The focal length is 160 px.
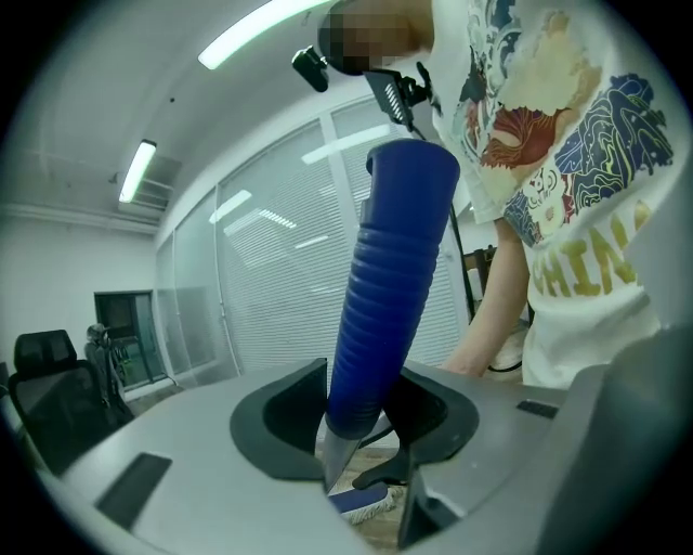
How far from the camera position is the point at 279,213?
43.33 inches

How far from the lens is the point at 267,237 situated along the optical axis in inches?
44.51

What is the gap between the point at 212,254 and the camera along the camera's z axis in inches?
53.18

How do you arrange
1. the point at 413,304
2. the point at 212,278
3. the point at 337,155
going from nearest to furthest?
the point at 413,304 < the point at 337,155 < the point at 212,278

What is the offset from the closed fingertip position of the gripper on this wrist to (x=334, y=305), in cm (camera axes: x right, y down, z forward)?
(-10.6, 10.5, 87.1)

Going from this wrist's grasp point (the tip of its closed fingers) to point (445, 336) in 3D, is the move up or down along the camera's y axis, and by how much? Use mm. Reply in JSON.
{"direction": "down", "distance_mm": 246}

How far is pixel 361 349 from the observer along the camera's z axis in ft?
0.216

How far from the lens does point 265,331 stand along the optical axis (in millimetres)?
1147

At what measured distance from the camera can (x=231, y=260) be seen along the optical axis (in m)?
1.263

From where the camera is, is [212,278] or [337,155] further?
[212,278]

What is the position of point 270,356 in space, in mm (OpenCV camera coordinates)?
(-629, 606, 1145)

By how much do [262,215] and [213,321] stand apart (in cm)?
118.2

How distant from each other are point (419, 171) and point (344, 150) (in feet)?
4.052

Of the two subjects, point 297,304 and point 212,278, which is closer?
point 297,304

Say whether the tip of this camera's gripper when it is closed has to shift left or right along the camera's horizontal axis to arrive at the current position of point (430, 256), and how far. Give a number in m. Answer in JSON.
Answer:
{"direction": "right", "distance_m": 0.022}

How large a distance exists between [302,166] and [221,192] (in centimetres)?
105.1

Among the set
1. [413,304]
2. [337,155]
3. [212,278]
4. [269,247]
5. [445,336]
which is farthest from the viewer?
[212,278]

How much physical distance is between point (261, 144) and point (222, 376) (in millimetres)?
2409

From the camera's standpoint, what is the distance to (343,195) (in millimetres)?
957

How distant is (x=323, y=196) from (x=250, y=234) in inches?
26.82

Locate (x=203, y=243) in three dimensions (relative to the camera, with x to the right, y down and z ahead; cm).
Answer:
(-160.8, -39.0, 141.7)

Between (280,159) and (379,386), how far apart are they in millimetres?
1572

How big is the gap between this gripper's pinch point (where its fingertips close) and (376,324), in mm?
59

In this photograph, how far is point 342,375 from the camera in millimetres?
73

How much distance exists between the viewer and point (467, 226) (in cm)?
322.2

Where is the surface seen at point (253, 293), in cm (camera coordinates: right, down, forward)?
(-75.6, 11.2, 117.6)
